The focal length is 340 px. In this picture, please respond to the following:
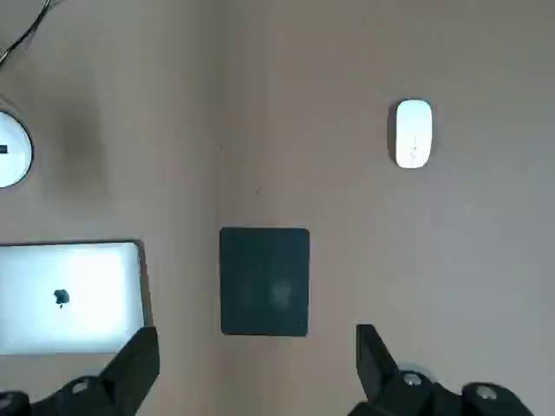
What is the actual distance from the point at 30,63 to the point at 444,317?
872 millimetres

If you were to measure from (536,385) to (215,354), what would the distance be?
609 millimetres

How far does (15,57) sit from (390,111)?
2.165ft

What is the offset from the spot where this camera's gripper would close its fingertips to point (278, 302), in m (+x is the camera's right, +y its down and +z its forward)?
(0.009, 0.120, 0.471)

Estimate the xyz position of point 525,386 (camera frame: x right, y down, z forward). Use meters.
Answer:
(0.465, 0.334, 0.630)

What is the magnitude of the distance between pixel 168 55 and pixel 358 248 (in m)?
0.475

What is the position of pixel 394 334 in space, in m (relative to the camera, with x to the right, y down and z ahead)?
(0.217, 0.234, 0.627)

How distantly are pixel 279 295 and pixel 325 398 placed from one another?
0.227m

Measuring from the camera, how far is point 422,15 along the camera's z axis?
54.9 centimetres

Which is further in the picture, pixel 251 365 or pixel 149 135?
pixel 251 365

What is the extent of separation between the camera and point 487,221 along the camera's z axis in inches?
23.28

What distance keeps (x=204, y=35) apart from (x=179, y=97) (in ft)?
0.370

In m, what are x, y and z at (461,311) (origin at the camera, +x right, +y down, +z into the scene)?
(0.338, 0.189, 0.615)

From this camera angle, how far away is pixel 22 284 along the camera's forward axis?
2.086ft

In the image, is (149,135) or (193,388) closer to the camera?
(149,135)

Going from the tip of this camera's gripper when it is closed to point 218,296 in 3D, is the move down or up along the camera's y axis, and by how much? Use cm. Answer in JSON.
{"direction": "down", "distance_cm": 10.9}

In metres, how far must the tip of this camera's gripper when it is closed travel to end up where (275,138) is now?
0.466

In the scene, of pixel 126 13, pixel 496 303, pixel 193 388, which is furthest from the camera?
pixel 193 388

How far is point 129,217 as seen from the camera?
2.021 ft

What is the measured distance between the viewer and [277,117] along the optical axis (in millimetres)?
581

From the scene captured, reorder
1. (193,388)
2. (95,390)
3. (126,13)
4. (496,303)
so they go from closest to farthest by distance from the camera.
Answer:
(95,390) → (126,13) → (496,303) → (193,388)

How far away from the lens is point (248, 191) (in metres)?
0.600

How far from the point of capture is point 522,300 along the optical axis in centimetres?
60.8

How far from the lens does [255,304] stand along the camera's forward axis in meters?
0.629

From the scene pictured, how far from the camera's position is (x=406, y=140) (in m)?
0.560

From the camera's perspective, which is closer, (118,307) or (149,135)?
(149,135)

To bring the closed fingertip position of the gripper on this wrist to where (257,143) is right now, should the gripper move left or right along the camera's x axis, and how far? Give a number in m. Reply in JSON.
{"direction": "left", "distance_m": 0.028}
